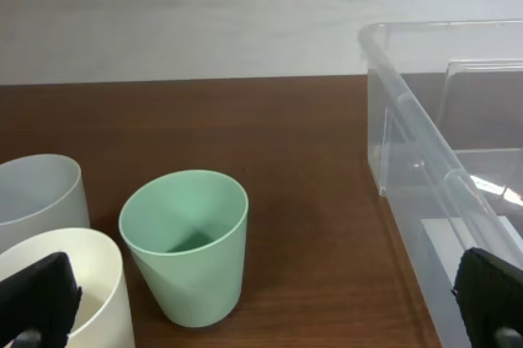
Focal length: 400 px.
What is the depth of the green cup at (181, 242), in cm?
26.3
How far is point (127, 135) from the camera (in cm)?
49.2
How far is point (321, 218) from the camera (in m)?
0.354
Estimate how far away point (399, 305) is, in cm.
27.7
